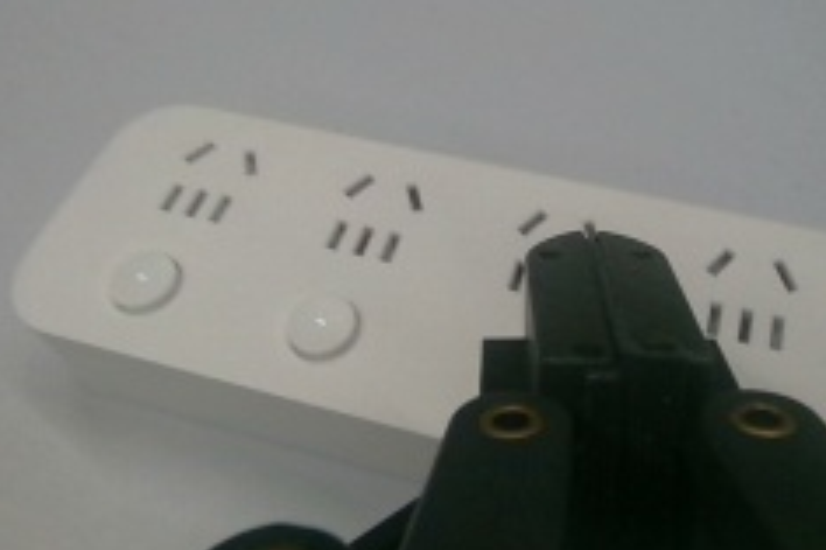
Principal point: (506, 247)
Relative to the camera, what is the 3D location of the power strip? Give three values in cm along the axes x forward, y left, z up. (16.4, 5.1, -0.7)
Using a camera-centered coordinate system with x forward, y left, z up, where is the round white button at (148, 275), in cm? (16.3, 7.7, -0.6)
